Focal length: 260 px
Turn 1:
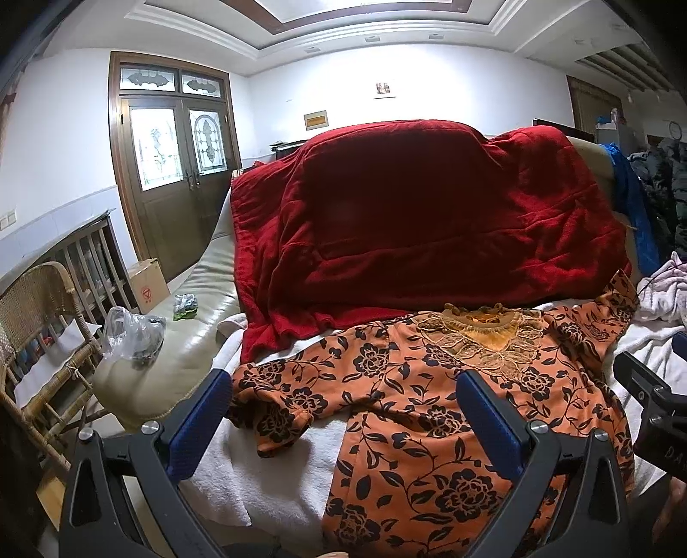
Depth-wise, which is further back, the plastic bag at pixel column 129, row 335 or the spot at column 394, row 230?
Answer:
It would be the spot at column 394, row 230.
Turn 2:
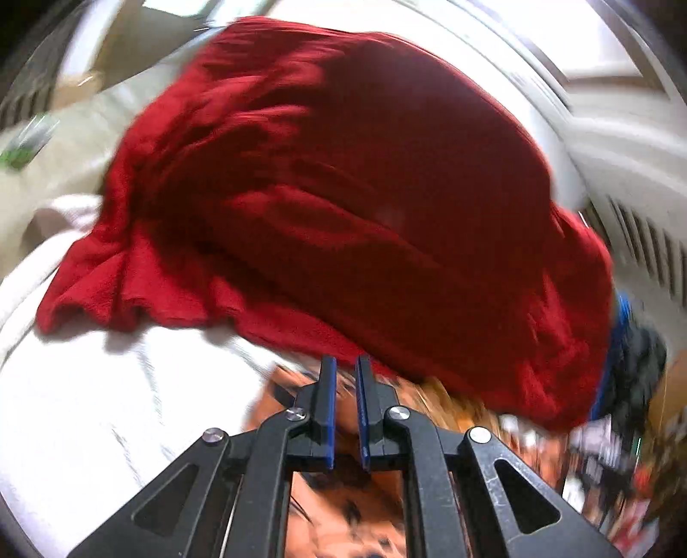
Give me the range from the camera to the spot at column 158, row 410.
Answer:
Looks like 0.16 m.
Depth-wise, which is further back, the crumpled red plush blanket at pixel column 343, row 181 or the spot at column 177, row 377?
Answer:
The crumpled red plush blanket at pixel column 343, row 181 is farther.
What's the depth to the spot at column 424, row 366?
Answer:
0.34 m from the camera.
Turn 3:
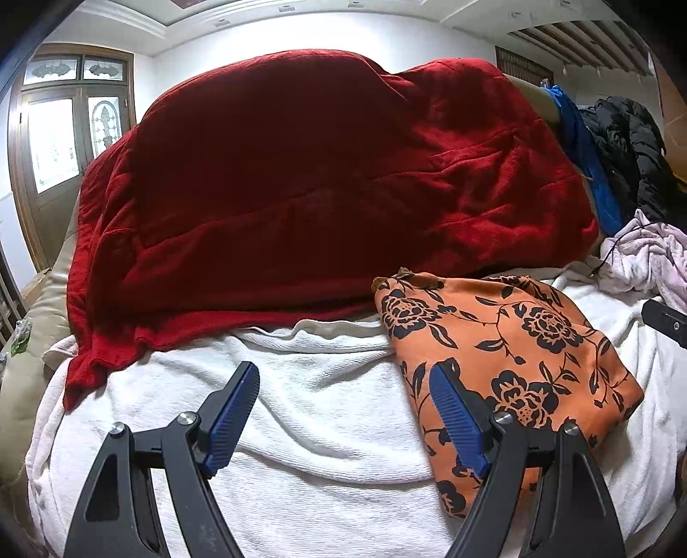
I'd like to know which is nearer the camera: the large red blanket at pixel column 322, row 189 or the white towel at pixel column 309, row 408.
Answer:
I'd say the white towel.
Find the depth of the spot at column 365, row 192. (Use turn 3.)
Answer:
Depth: 0.43 m.
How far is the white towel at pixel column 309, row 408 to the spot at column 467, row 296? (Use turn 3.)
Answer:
roughly 0.25 m
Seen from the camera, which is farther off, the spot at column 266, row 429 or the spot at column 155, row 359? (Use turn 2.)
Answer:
The spot at column 155, row 359 is the farther one.
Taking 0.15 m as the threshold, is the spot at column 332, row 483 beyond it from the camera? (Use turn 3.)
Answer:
Yes
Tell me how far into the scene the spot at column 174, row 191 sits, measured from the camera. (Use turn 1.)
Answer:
The camera is 2.35 m from the spot at column 174, row 191.
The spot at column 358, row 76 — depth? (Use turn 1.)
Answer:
3.04 m, roughly.
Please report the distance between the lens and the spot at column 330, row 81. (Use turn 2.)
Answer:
Somewhere near 0.22 m.
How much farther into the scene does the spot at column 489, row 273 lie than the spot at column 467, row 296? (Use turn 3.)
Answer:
The spot at column 489, row 273 is 0.09 m farther back.
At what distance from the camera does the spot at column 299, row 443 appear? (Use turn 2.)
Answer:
Close to 0.07 m.
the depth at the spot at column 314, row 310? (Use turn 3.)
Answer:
Roughly 0.40 m.
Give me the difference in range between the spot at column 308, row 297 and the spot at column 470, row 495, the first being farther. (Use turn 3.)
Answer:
0.26 m, approximately.
